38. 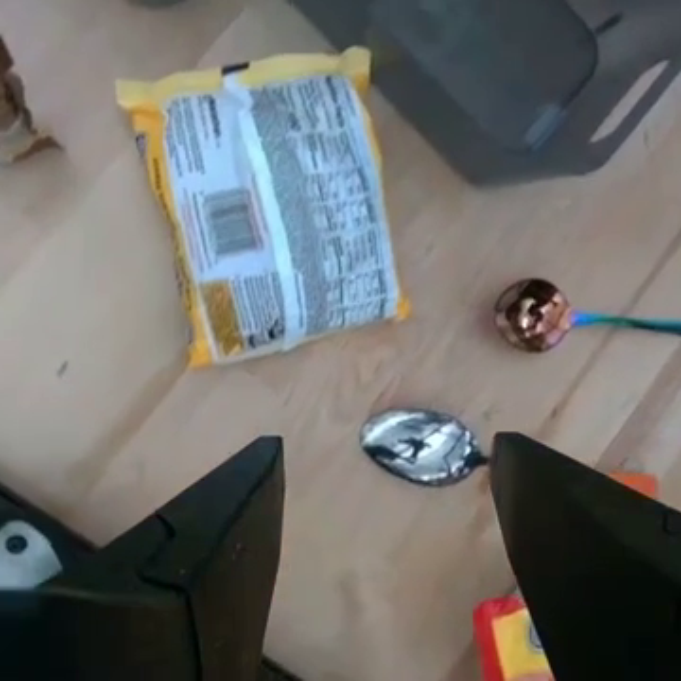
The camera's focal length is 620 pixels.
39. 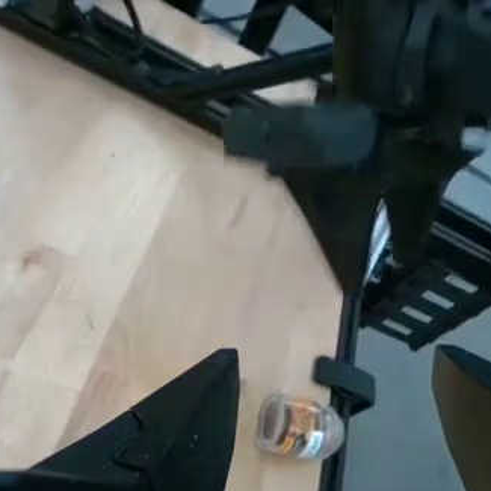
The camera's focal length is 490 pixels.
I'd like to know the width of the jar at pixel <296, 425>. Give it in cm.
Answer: Somewhere near 4.4 centimetres.
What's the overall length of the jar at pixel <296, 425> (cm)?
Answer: Somewhere around 6.7 centimetres.
